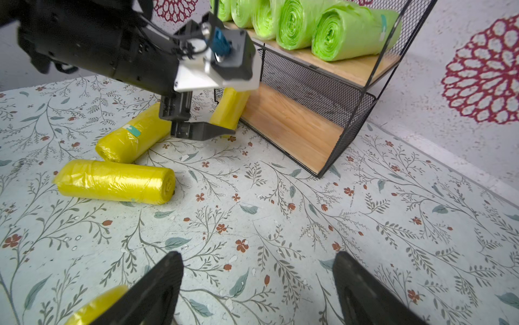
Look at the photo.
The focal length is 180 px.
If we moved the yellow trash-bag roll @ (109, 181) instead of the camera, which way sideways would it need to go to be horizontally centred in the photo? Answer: Right.
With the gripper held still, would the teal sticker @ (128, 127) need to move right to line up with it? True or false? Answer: True.
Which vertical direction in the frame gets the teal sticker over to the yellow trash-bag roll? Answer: Down.
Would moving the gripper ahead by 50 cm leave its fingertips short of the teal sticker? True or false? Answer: False.
